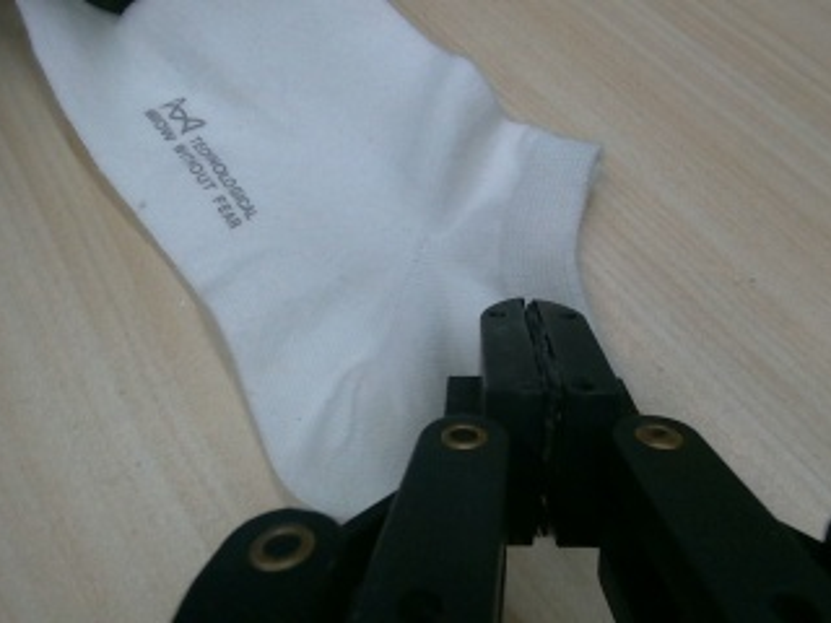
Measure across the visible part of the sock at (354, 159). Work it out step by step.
Actual span: about 7.5 cm
Endpoints: (178, 263), (485, 83)
Span in the image = sqrt((485 - 178)^2 + (263 - 83)^2) = 356 px
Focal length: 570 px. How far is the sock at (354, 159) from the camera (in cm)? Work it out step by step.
Depth = focal length * actual span / span in the image = 570 * 7.5 / 356 = 12.0 cm
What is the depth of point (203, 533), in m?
0.103
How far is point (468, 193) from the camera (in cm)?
11.5
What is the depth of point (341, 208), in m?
0.113
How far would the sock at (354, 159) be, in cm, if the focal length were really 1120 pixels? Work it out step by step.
Depth = focal length * actual span / span in the image = 1120 * 7.5 / 356 = 23.6 cm
